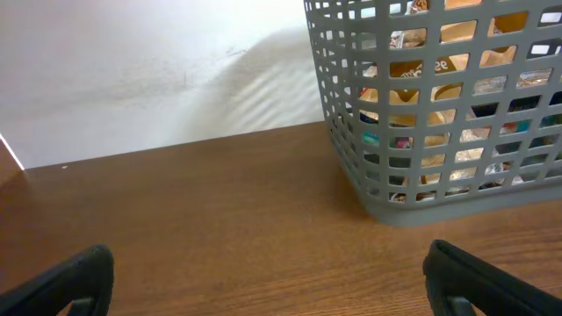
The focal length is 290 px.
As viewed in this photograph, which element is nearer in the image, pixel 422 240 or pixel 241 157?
pixel 422 240

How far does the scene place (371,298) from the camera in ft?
0.859

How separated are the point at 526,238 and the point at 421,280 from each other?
13.1cm

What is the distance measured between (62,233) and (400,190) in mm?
460

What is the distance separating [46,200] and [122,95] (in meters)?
0.235

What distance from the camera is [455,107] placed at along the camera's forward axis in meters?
0.233

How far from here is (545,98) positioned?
237 mm

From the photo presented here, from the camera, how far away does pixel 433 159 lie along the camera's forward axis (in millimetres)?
277

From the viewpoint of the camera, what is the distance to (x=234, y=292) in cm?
28.8

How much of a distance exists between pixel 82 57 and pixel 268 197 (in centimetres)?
45.2

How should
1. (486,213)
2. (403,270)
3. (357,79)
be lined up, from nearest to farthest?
(357,79) → (403,270) → (486,213)

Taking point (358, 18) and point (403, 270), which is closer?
point (358, 18)

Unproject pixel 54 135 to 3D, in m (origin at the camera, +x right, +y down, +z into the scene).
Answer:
(-0.486, -0.050, 0.602)

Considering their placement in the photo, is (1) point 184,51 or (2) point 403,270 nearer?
(2) point 403,270

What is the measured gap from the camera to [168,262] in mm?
335

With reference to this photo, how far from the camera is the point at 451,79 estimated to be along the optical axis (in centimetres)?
21.9

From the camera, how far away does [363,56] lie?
23.0cm

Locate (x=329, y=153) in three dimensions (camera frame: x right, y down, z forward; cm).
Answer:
(8.5, -1.0, 50.6)

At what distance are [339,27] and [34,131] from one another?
67.3 centimetres

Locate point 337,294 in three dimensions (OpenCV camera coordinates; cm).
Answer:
(5.3, 12.9, 27.1)

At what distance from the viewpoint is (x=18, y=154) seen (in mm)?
617

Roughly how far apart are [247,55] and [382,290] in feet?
1.524

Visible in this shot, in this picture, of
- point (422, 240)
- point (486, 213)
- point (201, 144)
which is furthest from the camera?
point (201, 144)
